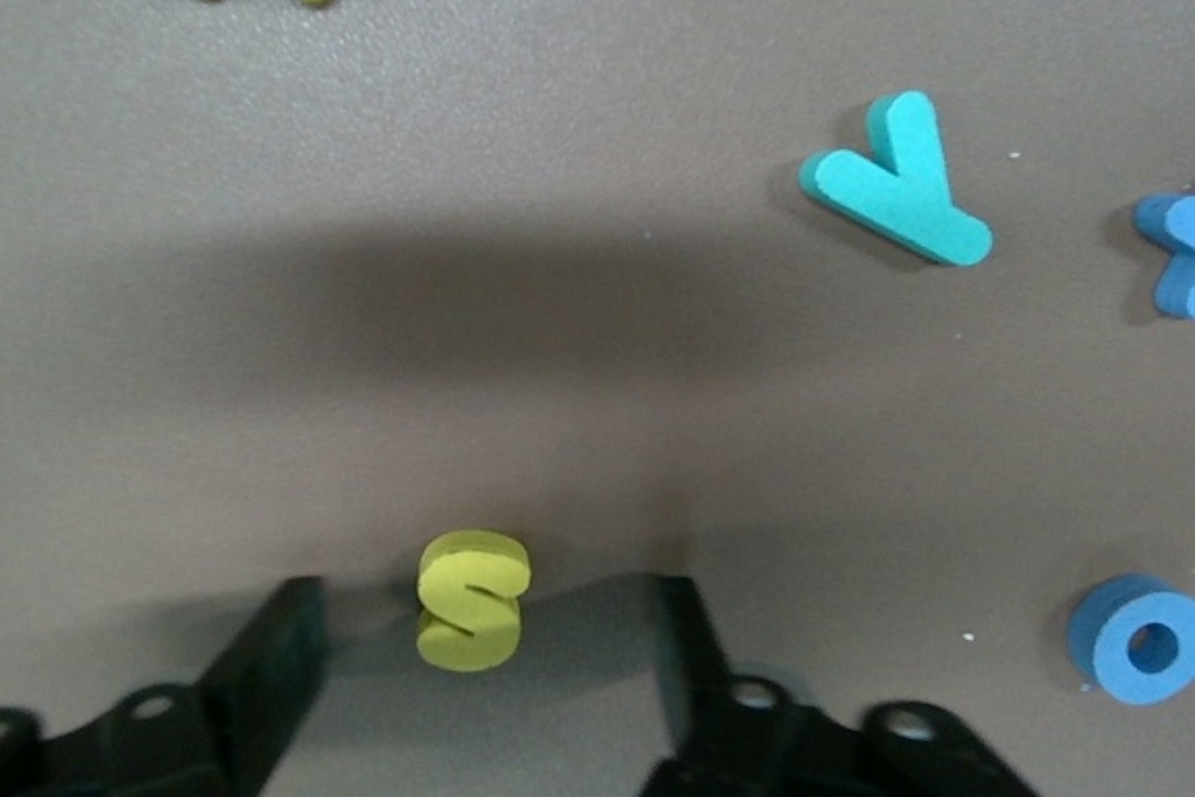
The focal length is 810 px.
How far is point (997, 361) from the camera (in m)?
0.152
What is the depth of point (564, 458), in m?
0.147
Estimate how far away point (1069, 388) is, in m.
0.154
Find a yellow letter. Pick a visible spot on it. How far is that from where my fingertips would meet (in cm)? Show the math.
Where the fingertips would meet: pixel (488, 612), depth: about 16.4 cm
Yellow letter: pixel (475, 578), depth: about 14.3 cm
Ahead = object depth - fingertip depth = 14.3 - 16.4 = -2.1 cm
Right of the fingertips: about -0.1 cm
Down from the fingertips: about -1.4 cm
Total distance = sqrt(ahead^2 + right^2 + down^2) = sqrt((-2.1)^2 + (-0.1)^2 + (-1.4)^2) = 2.5 cm
